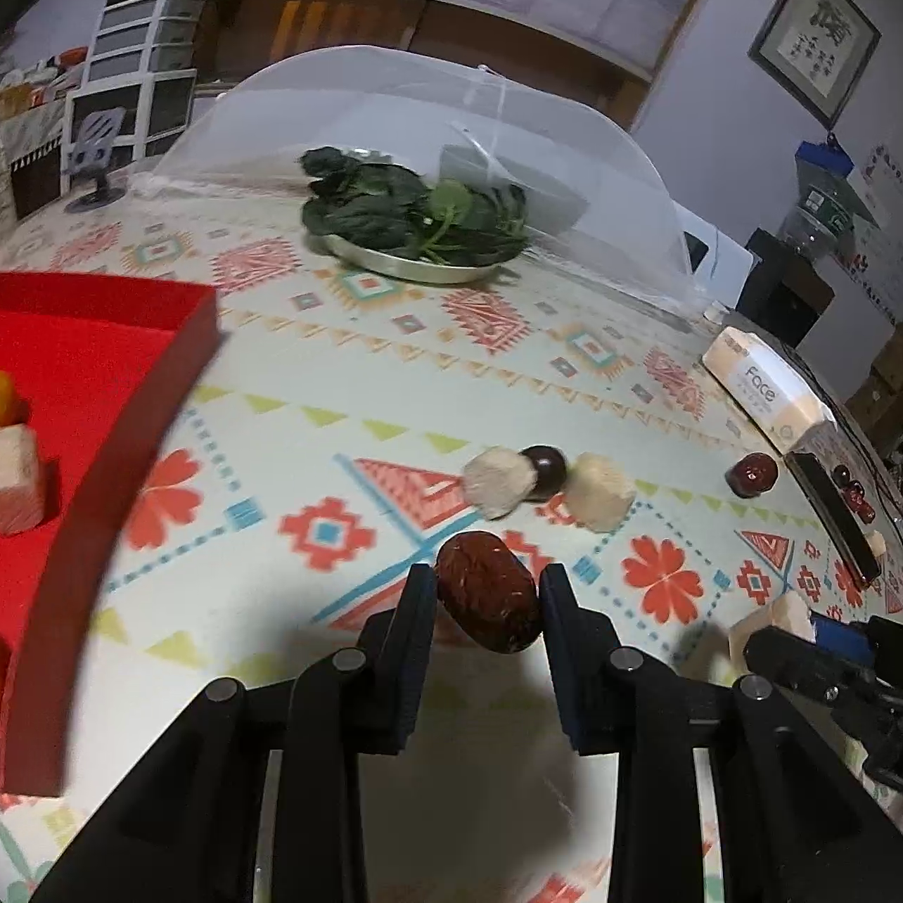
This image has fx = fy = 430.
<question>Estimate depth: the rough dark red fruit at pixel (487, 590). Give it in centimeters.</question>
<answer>11.1 centimeters</answer>
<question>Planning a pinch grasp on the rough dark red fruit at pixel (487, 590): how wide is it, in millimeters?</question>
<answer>25 millimeters</answer>
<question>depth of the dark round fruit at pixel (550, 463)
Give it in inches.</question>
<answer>7.6 inches</answer>
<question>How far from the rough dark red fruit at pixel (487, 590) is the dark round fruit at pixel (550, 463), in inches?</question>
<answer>3.7 inches</answer>
